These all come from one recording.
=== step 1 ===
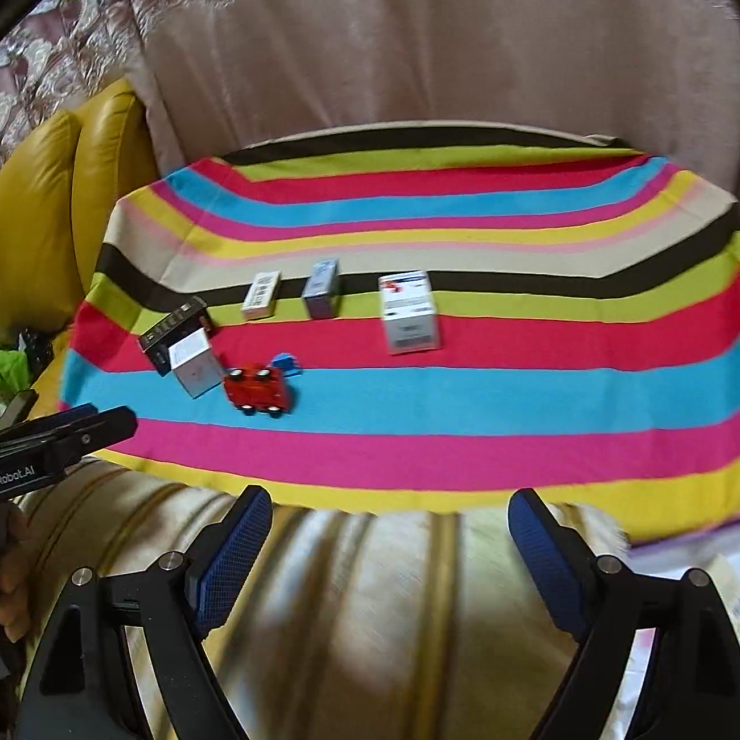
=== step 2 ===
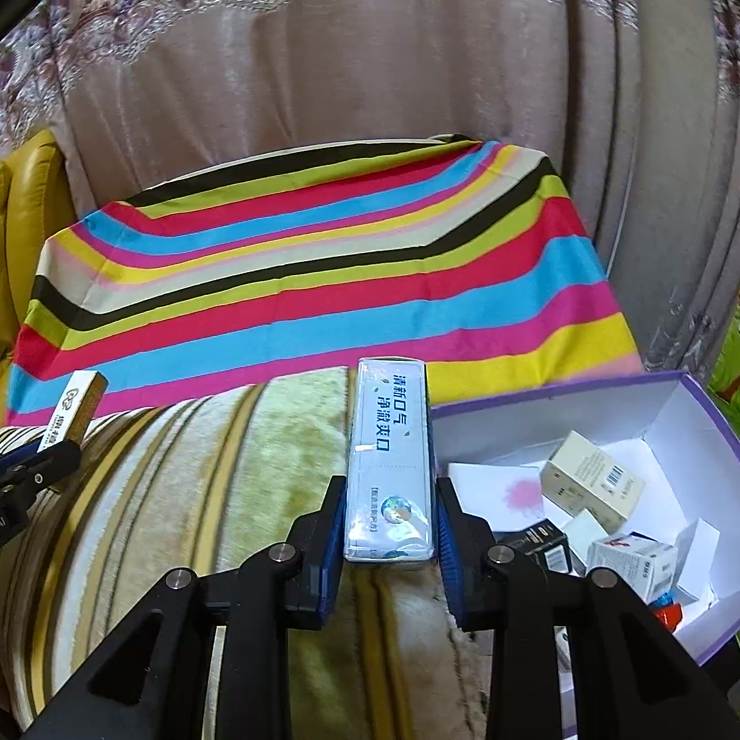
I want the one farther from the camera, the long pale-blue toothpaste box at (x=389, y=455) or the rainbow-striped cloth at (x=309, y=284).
rainbow-striped cloth
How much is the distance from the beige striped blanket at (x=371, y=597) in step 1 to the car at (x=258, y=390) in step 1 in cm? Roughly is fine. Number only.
18
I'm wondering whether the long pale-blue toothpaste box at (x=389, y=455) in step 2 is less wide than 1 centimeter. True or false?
false
